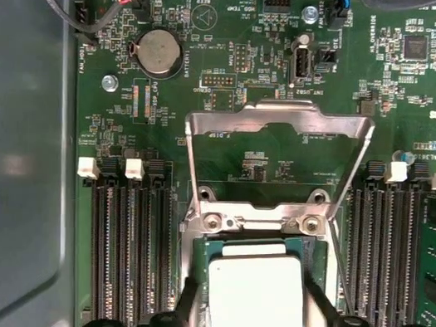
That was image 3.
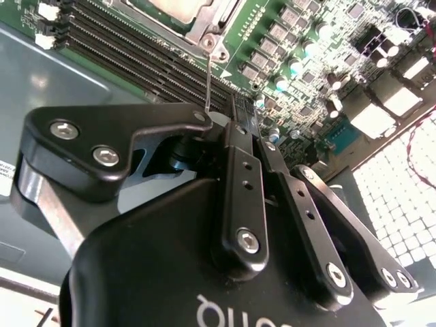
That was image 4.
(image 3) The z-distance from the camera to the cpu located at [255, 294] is 15.1 cm.
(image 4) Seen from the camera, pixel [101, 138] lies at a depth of 7.9 cm.
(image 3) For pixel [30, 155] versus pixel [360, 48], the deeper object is pixel [360, 48].
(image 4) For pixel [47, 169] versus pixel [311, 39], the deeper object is pixel [311, 39].
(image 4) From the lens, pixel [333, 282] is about 7.0 cm away.
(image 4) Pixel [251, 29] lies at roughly 17.4 cm from the camera.
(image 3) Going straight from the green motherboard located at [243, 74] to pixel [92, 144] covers 8.1 cm.
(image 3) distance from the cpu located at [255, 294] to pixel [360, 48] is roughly 12.9 cm
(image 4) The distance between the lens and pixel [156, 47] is 18.7 cm.
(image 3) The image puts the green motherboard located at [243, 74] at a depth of 16.0 cm.
